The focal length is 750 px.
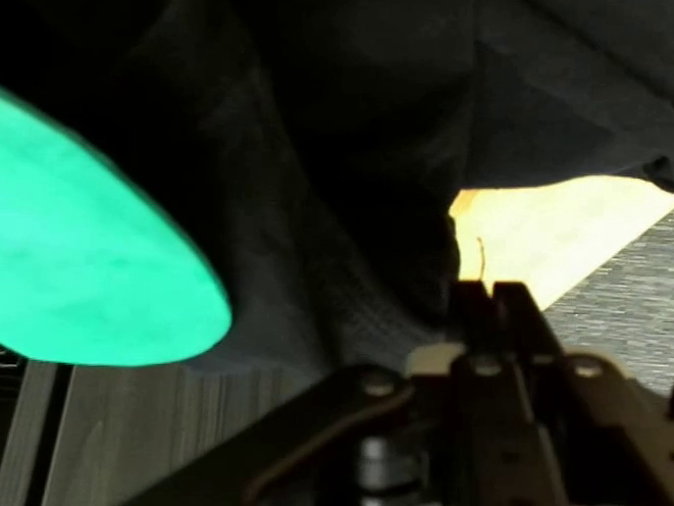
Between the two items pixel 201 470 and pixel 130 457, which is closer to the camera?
pixel 201 470

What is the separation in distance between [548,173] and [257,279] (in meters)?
0.128

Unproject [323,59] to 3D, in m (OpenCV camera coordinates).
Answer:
(-0.004, -0.053, 0.205)

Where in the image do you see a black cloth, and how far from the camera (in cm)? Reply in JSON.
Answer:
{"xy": [340, 73], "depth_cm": 20.8}

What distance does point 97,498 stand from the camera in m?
0.590

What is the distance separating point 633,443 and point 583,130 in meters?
0.158

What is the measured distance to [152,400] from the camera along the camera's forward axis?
630 millimetres

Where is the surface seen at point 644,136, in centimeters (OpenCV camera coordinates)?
(9.7, -3.7, 23.3)

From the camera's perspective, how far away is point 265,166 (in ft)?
0.526

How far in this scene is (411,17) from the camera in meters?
0.198

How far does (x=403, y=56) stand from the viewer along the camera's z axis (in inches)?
8.11

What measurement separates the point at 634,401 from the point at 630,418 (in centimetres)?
1.1

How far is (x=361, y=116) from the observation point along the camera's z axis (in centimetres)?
21.8

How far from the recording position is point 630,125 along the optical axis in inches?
9.04

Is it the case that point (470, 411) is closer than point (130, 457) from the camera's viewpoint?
Yes

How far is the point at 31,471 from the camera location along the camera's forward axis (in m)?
0.605

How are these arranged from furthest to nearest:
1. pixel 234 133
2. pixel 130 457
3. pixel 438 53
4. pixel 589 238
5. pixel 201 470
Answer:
pixel 130 457, pixel 589 238, pixel 438 53, pixel 234 133, pixel 201 470

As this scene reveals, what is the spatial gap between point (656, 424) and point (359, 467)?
45 mm
